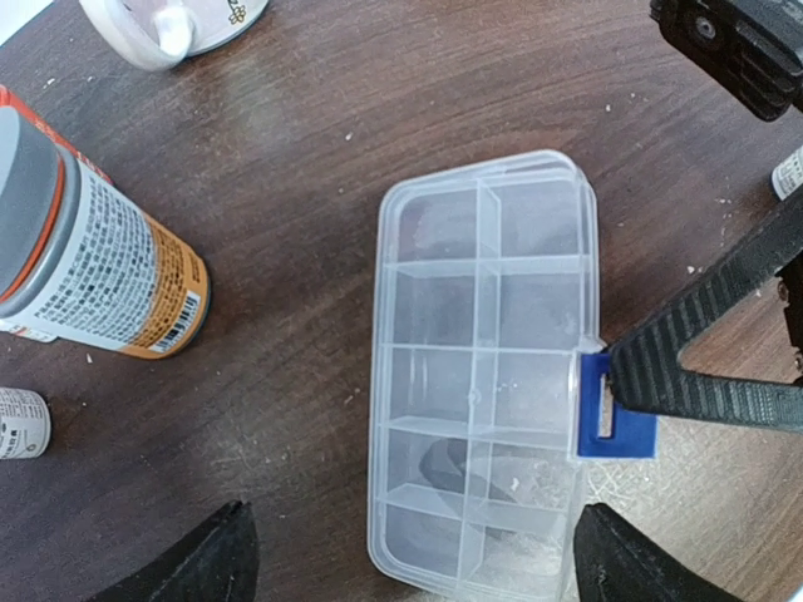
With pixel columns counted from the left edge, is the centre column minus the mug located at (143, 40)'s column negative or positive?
positive
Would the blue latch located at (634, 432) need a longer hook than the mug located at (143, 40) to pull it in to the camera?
no
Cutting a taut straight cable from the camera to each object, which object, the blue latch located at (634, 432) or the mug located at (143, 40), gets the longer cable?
the mug
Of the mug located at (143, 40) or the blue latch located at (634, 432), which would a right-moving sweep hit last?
the blue latch
